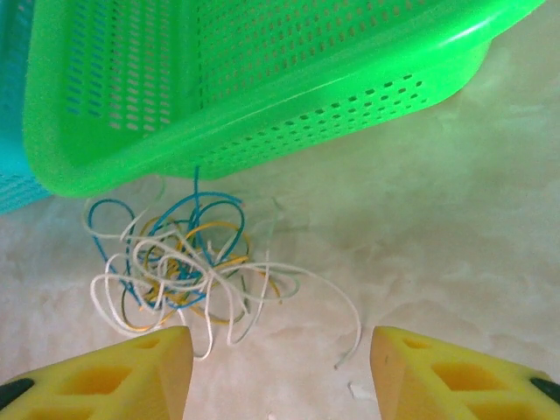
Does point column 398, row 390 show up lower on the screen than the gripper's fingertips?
yes

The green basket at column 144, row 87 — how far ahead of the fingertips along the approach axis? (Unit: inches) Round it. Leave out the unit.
8

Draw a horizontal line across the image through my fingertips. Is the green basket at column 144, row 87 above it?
yes

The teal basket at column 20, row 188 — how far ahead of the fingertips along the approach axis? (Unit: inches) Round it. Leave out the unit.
8

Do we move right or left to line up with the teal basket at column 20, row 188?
left

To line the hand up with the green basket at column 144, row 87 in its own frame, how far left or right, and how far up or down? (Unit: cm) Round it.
10 left / 5 up

